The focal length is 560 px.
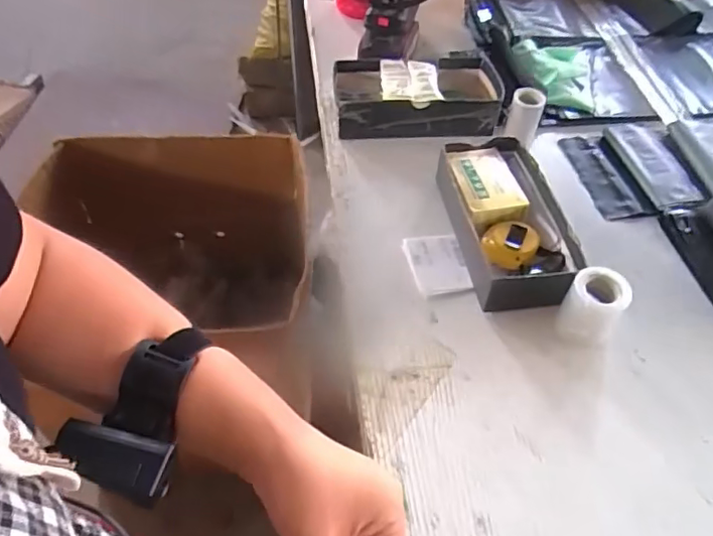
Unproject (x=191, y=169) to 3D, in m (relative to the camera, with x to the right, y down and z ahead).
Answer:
(-0.369, -0.220, 1.260)

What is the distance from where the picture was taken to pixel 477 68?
808mm

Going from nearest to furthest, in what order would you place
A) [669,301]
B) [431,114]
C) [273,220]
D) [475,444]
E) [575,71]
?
1. [475,444]
2. [669,301]
3. [431,114]
4. [575,71]
5. [273,220]

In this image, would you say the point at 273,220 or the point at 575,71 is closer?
the point at 575,71

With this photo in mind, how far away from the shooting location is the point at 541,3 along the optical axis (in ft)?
3.123

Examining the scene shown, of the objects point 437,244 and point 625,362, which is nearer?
point 625,362

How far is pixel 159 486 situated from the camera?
1.035 feet

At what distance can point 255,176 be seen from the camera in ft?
4.180

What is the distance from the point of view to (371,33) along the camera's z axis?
0.836 metres

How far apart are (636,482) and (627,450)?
2.7cm

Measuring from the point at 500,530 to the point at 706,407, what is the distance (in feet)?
0.779

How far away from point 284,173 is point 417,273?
706mm

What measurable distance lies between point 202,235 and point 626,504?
1169 millimetres

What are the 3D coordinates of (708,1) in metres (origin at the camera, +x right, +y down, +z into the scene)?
(0.629, -0.476, 1.006)

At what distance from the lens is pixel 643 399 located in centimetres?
53.1

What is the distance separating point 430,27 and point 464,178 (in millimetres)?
486

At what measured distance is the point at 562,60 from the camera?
849 millimetres

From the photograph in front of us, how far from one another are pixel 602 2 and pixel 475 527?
0.980 metres

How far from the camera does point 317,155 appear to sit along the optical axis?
2.118 m

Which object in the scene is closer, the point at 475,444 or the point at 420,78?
the point at 475,444

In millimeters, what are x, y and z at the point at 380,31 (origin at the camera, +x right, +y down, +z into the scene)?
(35, -346, 825)

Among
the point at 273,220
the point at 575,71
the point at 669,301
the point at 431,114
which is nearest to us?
the point at 669,301

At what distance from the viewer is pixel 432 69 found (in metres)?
0.771
